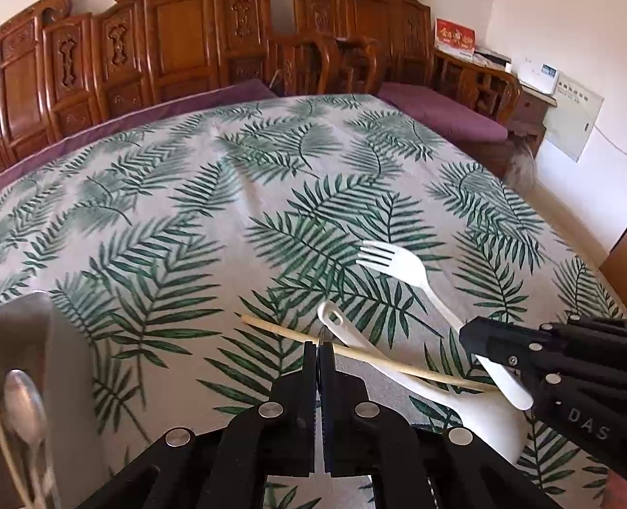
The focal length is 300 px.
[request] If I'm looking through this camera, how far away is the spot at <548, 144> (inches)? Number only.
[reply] 47
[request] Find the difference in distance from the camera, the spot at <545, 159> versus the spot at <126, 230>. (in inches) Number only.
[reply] 39
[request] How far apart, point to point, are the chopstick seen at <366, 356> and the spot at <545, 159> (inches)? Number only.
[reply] 70
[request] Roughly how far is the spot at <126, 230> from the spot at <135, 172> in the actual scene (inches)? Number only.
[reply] 5
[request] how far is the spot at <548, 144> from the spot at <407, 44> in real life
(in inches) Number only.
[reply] 37
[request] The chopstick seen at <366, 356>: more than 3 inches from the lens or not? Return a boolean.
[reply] True
